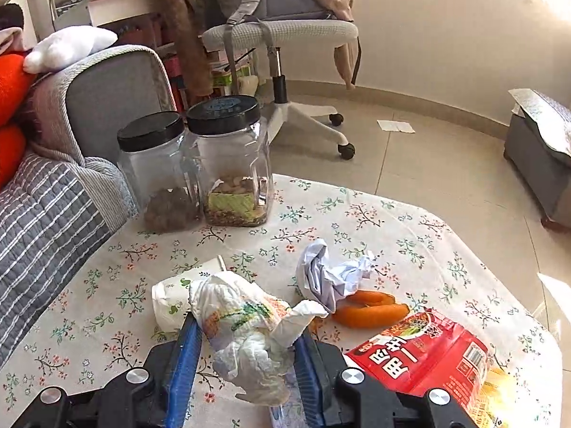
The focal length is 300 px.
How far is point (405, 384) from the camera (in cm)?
16.4
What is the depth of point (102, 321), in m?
0.324
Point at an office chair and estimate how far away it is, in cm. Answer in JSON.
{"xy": [281, 32], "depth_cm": 64.0}
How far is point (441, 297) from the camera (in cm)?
28.8
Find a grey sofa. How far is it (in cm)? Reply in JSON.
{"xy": [23, 242], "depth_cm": 31.2}
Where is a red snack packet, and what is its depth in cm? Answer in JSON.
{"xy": [434, 357], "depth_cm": 16.9}
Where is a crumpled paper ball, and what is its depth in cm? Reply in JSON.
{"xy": [331, 273], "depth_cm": 26.2}
